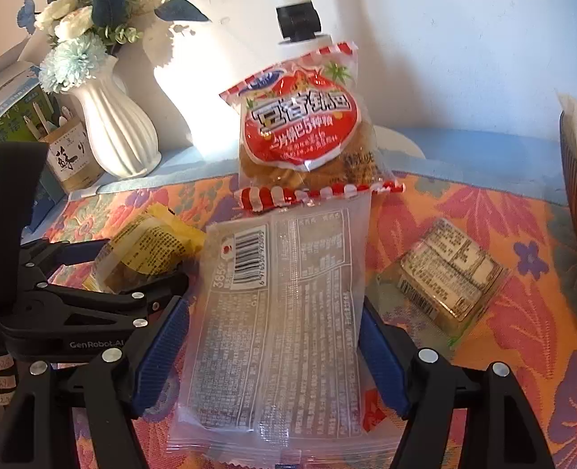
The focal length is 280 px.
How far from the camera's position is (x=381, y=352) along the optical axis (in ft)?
0.272

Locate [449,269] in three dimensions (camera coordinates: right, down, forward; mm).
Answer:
(82, 18, 122)

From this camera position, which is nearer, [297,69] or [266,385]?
[266,385]

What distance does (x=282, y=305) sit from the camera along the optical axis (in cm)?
11.9

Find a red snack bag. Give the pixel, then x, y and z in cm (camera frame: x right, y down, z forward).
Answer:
[304, 132], at (1.0, -5.9, 15.1)

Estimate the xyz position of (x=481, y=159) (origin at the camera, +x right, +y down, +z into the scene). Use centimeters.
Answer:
(18.8, -7.1, 21.2)

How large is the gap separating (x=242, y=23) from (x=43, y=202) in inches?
17.87

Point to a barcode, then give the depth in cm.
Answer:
(251, 258), 14.3 cm

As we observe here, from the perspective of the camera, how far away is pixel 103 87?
0.812 feet

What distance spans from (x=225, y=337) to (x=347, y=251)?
0.068 meters

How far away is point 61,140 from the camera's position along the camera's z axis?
0.315 meters

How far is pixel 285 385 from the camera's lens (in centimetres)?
9.3

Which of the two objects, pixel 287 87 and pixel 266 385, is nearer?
pixel 266 385

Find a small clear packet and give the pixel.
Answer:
(447, 275)

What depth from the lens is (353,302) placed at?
10.8 centimetres

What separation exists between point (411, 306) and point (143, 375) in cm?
12.5

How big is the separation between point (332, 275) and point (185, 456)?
116 mm

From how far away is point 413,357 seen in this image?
7.2cm

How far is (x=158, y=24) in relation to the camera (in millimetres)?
234

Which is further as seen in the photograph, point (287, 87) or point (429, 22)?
point (429, 22)
